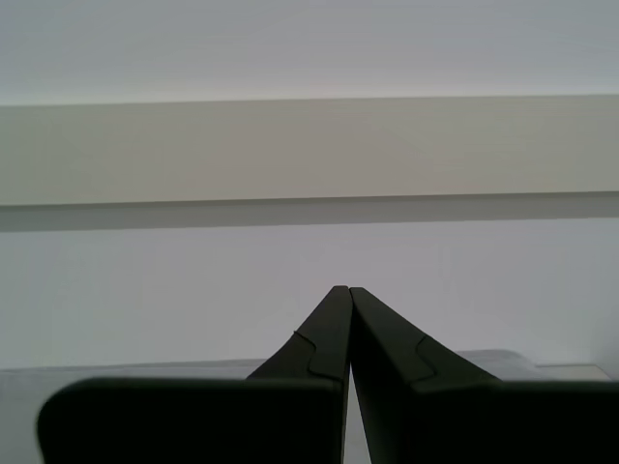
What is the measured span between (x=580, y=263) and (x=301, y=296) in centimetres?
39.1

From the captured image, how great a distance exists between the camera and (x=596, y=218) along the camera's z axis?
0.495 meters

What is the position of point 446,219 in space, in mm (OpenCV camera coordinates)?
(170, -18, 488)

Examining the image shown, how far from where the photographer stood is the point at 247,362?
55.0cm

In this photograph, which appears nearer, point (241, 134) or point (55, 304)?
point (241, 134)

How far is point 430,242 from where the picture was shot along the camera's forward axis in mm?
498

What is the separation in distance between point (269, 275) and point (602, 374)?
1.698 feet

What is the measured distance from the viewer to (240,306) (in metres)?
0.520

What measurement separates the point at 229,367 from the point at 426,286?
308 mm

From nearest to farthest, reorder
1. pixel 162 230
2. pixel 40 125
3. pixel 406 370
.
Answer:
pixel 406 370 < pixel 40 125 < pixel 162 230

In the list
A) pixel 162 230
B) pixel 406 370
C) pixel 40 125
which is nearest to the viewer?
pixel 406 370

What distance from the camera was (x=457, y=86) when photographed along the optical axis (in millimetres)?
419

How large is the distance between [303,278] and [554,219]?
34.4 cm

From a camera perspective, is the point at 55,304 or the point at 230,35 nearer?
the point at 230,35

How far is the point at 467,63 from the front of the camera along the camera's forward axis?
0.412 m

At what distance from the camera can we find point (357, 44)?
40.2cm

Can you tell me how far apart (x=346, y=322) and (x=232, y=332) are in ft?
1.592

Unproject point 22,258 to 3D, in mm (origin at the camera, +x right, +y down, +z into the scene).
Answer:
(-379, 32, 481)

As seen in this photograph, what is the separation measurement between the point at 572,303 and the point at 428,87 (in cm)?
37.9

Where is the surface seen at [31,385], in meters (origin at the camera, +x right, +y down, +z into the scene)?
(-0.411, 0.219, 0.538)

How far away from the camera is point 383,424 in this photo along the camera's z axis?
70 mm

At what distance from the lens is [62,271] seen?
0.490 m
